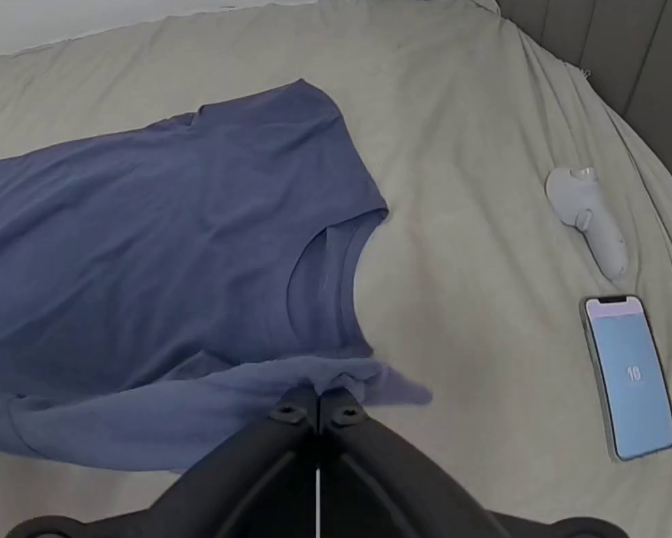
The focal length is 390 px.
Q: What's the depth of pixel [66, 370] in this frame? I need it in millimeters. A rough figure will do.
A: ~272 millimetres
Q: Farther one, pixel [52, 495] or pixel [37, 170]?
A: Pixel [37, 170]
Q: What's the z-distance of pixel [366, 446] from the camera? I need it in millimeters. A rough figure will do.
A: ~81 millimetres
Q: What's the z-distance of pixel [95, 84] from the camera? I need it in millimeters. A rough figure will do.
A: ~571 millimetres
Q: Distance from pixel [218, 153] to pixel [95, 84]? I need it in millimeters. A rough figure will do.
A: ~402 millimetres
